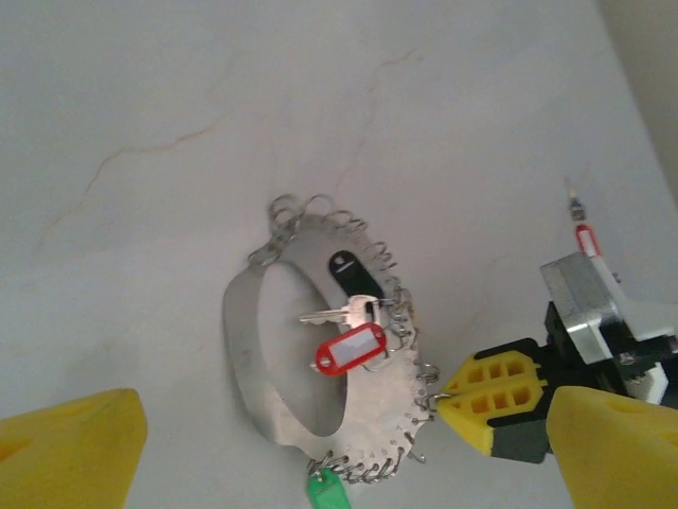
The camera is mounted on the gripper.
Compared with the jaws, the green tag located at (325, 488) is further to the left in the image.
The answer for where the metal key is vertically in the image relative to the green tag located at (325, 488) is up.
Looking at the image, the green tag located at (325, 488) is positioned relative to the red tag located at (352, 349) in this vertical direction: down.
